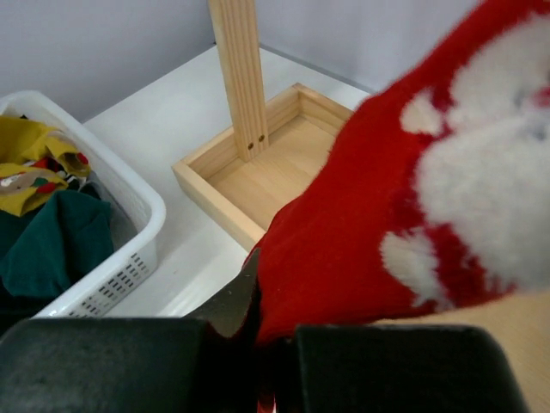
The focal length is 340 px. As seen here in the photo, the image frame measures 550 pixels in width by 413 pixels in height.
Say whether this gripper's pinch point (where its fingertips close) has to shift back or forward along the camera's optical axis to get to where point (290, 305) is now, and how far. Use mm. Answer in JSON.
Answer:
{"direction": "back", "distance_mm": 71}

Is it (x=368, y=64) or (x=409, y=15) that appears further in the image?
(x=368, y=64)

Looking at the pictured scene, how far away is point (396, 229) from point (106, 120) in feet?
2.05

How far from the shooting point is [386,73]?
566 mm

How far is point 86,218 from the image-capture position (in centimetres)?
31.2

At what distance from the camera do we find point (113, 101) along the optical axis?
0.68m

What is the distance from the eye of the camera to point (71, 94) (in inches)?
24.11

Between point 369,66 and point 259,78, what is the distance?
0.872 ft

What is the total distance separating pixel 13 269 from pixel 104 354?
36.8 centimetres

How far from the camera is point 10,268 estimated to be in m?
0.32

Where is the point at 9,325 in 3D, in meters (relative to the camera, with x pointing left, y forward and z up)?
(0.266, 0.332, -0.116)

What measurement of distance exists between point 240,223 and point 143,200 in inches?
4.07

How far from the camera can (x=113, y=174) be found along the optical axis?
1.225 ft

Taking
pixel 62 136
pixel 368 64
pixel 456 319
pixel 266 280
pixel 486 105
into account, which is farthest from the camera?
pixel 368 64

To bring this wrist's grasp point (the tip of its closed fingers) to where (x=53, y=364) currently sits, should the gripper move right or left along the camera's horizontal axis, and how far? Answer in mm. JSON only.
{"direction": "left", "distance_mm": 17}

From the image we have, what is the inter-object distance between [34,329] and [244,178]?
1.446ft

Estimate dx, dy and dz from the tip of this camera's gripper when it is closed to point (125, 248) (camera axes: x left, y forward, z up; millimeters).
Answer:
(129, 149, -14)

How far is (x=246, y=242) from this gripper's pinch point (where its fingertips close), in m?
0.24

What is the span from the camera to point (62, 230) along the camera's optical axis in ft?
0.99

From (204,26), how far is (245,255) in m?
0.58

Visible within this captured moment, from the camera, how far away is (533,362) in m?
0.31

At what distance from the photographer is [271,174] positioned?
0.47 m

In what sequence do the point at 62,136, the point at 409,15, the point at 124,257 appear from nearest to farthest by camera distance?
the point at 124,257, the point at 62,136, the point at 409,15

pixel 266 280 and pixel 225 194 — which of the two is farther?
pixel 225 194

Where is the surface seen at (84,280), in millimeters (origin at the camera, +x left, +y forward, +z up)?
(161, 282, -60)

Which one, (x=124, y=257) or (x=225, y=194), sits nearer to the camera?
(x=124, y=257)

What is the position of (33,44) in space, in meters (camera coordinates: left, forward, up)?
(0.386, 0.531, 0.263)
